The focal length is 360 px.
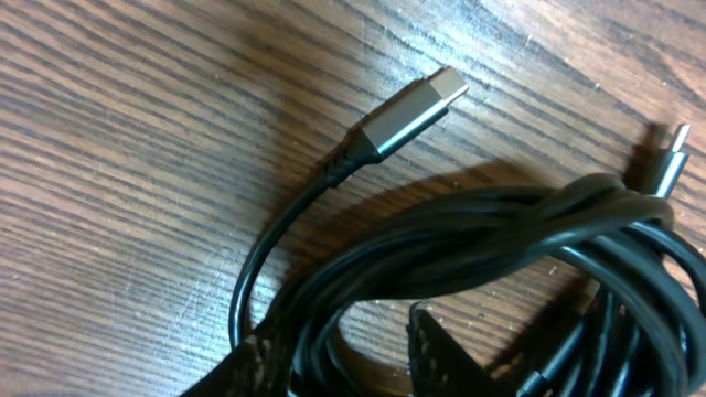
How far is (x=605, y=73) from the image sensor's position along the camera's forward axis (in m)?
0.097

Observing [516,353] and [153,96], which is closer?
[153,96]

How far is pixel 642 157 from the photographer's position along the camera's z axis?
105mm

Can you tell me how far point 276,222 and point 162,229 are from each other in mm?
32

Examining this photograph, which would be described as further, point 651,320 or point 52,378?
point 52,378

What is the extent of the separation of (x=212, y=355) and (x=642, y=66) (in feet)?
0.500

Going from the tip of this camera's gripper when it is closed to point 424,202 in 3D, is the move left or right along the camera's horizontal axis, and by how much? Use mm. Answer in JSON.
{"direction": "right", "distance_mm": 20}

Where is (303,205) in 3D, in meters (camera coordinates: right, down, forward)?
(-0.014, 0.002, 0.101)

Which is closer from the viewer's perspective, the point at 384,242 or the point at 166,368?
the point at 384,242

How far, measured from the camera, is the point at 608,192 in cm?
8.4

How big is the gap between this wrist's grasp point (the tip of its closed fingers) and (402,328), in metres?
0.028

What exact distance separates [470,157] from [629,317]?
2.52 inches

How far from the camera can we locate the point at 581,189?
0.084m

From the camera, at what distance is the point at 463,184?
10.3 cm

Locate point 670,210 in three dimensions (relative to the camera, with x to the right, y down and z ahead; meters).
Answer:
(0.075, 0.003, 0.084)

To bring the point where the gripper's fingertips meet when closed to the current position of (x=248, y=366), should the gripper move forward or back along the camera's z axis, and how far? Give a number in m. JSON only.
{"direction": "back", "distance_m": 0.033}

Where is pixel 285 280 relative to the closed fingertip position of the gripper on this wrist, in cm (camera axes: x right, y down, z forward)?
(-2.0, -0.9, 1.3)

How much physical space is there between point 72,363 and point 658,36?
0.642 ft

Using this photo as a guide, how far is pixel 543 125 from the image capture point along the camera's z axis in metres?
0.100

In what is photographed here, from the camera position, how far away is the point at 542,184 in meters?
0.105

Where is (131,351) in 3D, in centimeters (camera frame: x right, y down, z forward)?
(-7.0, 4.8, 11.2)

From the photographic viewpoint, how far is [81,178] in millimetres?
96

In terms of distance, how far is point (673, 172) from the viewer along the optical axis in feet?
0.327

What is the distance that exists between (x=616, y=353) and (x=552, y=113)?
0.071 metres
